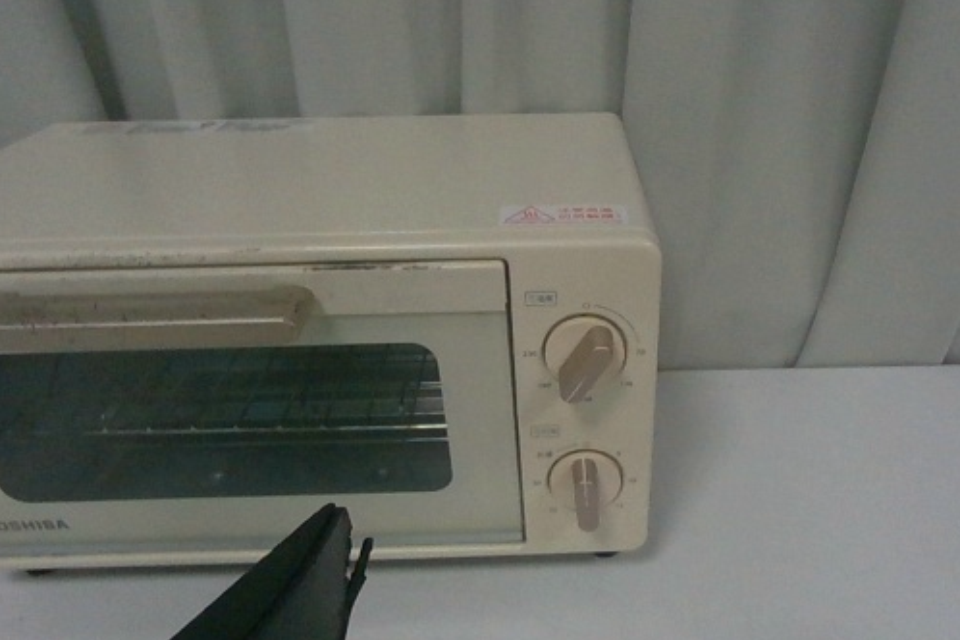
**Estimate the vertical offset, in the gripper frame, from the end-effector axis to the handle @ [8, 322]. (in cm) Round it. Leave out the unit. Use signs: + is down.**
7

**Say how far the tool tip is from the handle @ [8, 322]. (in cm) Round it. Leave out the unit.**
29

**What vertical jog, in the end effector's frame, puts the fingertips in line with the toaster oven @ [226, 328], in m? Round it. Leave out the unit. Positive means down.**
0.07

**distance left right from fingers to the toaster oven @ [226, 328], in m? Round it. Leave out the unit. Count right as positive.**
-0.14

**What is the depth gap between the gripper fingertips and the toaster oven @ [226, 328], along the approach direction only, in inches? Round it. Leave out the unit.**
7

